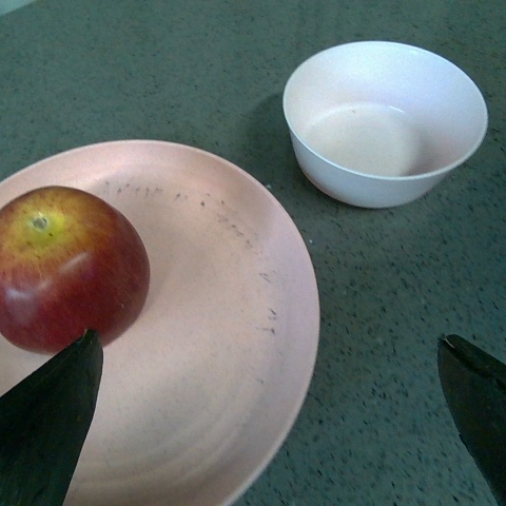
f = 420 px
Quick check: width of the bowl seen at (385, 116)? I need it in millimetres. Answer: 115
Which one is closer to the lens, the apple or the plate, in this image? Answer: apple
